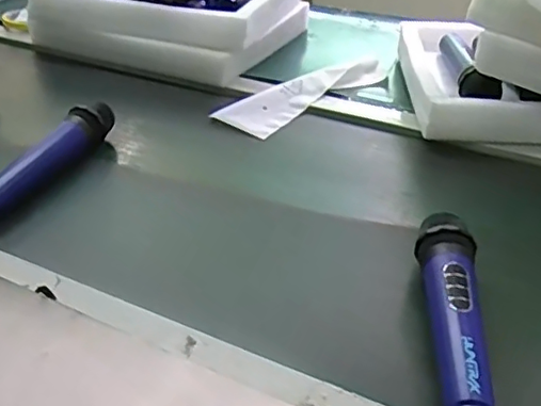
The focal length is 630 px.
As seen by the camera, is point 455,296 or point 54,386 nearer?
point 54,386

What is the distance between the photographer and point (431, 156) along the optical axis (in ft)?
2.421

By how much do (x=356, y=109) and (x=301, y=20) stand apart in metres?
0.277

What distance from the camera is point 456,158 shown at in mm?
740

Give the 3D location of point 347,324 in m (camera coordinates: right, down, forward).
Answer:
(0.085, 0.135, 0.706)

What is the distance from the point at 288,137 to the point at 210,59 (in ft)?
0.551

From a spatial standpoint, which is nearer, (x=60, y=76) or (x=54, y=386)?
(x=54, y=386)

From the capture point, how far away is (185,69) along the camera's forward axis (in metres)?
0.863

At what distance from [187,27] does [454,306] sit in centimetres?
53.4

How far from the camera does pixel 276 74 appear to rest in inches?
41.54

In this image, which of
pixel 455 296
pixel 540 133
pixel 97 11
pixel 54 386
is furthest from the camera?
pixel 97 11

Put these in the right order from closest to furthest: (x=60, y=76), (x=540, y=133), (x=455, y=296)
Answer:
(x=455, y=296)
(x=540, y=133)
(x=60, y=76)

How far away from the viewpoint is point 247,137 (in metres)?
0.770

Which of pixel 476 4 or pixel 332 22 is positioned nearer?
pixel 476 4

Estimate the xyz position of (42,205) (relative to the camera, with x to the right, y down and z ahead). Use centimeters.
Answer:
(-23.5, 0.2, 64.2)

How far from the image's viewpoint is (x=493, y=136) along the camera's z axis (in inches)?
29.08

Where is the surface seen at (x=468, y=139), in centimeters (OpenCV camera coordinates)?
(23.1, -7.5, 74.6)

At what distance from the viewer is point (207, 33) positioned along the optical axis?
841 mm

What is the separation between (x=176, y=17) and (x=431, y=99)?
35.2 cm

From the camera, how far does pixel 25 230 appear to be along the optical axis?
622 mm

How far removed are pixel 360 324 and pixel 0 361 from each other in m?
0.384

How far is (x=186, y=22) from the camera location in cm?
83.6

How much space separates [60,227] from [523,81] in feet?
1.753
